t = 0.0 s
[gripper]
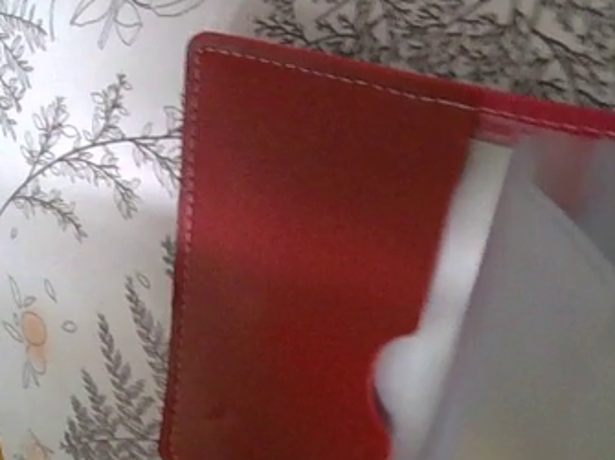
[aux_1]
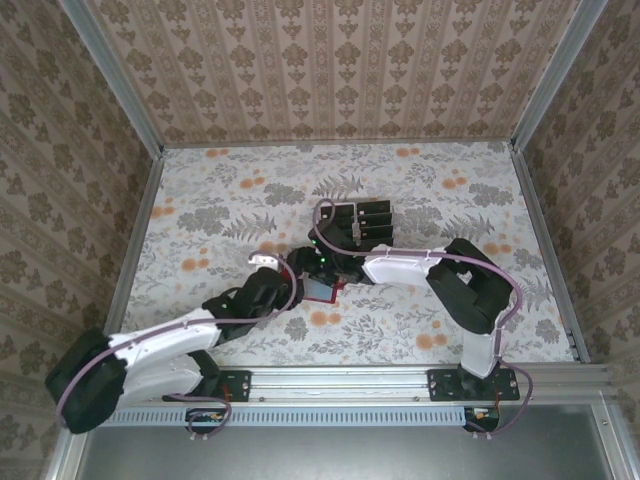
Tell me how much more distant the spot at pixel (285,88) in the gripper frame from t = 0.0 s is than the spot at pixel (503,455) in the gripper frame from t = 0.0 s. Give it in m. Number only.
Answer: 0.044
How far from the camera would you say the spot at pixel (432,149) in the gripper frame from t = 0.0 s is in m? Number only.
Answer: 0.114
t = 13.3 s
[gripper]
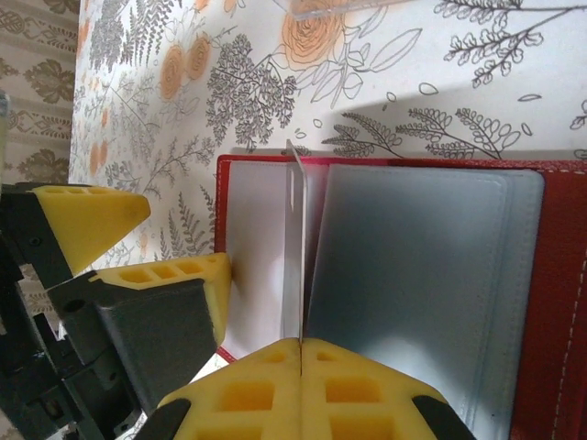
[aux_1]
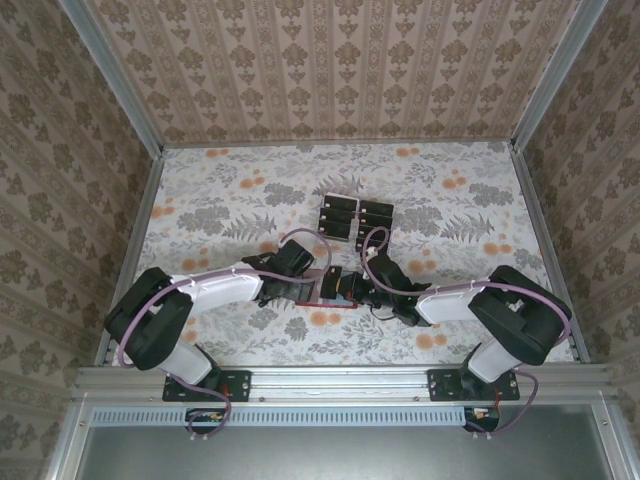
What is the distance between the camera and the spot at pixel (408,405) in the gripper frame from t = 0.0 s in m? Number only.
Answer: 0.127
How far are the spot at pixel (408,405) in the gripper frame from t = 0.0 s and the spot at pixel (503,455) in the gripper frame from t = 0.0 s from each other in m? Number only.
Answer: 0.043
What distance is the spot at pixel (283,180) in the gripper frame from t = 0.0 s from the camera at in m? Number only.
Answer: 0.132
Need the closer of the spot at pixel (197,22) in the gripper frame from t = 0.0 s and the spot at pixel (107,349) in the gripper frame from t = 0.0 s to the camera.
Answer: spot at pixel (197,22) in the gripper frame from t = 0.0 s
